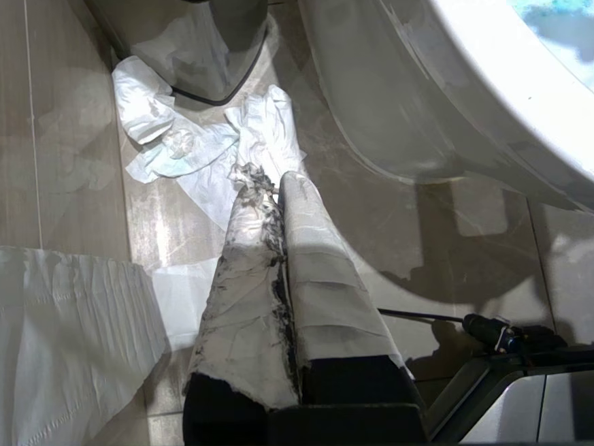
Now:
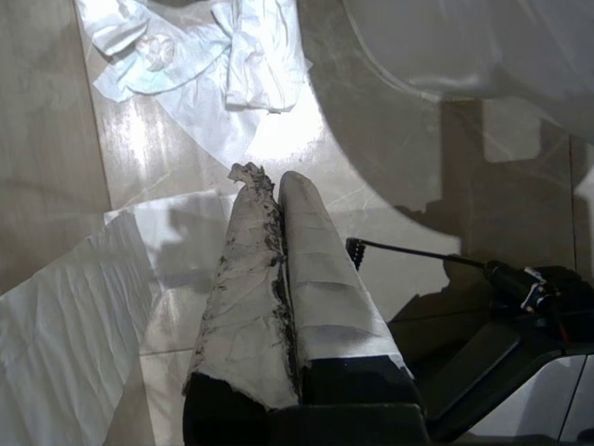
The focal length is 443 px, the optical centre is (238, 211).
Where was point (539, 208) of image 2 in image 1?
[513, 277]
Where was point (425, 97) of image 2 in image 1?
[402, 180]
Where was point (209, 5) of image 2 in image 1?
[223, 109]
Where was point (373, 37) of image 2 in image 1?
[354, 132]
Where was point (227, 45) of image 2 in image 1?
[236, 138]
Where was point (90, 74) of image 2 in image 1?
[123, 161]
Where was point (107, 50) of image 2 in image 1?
[140, 140]
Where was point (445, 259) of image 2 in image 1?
[432, 323]
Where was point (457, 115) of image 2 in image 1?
[431, 196]
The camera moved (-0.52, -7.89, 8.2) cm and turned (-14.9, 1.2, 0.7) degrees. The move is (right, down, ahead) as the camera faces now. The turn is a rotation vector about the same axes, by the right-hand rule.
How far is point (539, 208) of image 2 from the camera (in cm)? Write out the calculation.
Match in image 1: (513, 277)
Lens distortion: small
Without the rotation = (513, 277) rotated by (14.9, -1.2, -0.7) degrees = (499, 158)
Parallax in y = 158 - 208 = -50 px
Pixels from centre = 158 - 211 = -53 px
Depth = (focal length * move down - pixels from centre * move ahead) / parallax = (443 * (-7.89) - (-53) * 8.2) / (-50) = (-3495.27 - (-434.6)) / (-50) = -3060.67 / (-50) = 61.2 cm
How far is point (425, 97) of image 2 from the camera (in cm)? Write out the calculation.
Match in image 1: (402, 180)
Lens distortion: small
Without the rotation = (402, 180) rotated by (14.9, -1.2, -0.7) degrees = (399, 58)
Parallax in y = 58 - 97 = -39 px
Pixels from centre = 58 - 211 = -153 px
Depth = (focal length * move down - pixels from centre * move ahead) / parallax = (443 * (-7.89) - (-153) * 8.2) / (-39) = (-3495.27 - (-1254.6)) / (-39) = -2240.67 / (-39) = 57.5 cm
